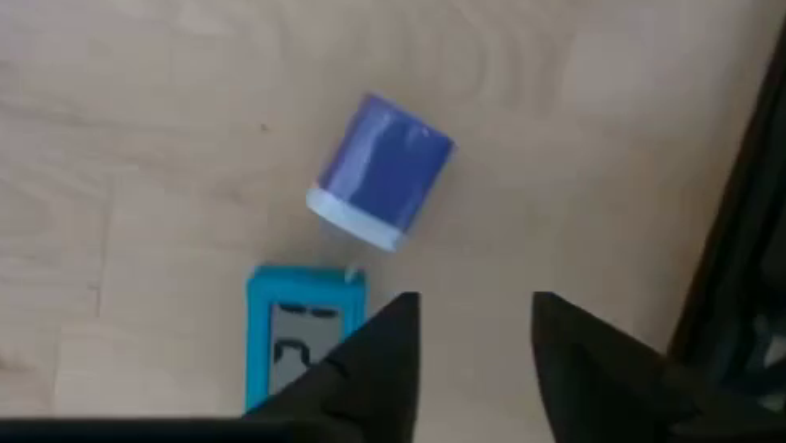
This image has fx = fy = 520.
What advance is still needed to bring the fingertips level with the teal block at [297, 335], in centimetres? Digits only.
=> 4.6
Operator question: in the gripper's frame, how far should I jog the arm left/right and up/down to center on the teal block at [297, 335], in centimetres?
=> left by 5.1 and down by 3.5
